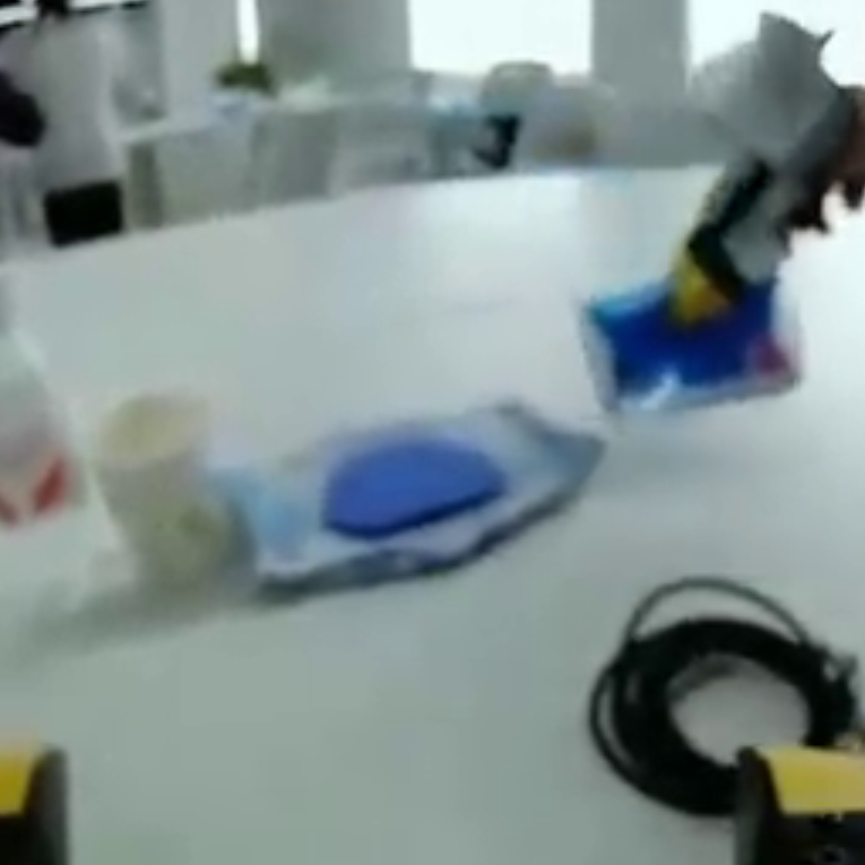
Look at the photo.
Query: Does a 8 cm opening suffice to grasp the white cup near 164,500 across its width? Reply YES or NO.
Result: YES
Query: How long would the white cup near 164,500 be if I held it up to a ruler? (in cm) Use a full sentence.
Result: In real life, the white cup near 164,500 is about 10 cm long.
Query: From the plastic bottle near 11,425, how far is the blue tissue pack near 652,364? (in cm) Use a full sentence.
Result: Measured point to point, the plastic bottle near 11,425 and the blue tissue pack near 652,364 are 35 cm apart.
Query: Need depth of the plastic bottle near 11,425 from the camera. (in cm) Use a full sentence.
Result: The camera is separated from the plastic bottle near 11,425 by 29 cm.
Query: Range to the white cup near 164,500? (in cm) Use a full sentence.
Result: By my estimate, the white cup near 164,500 is 33 cm from the camera.
